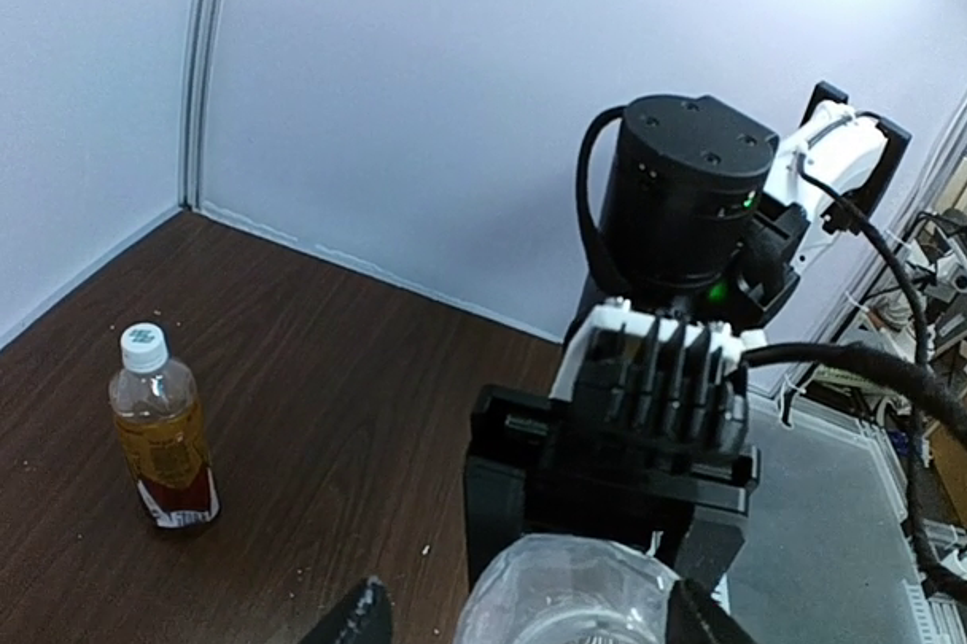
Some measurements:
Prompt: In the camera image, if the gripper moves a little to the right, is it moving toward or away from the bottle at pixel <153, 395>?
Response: away from

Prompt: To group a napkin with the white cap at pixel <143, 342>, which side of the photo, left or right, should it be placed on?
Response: left

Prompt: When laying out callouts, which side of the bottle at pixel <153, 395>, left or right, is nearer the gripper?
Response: right

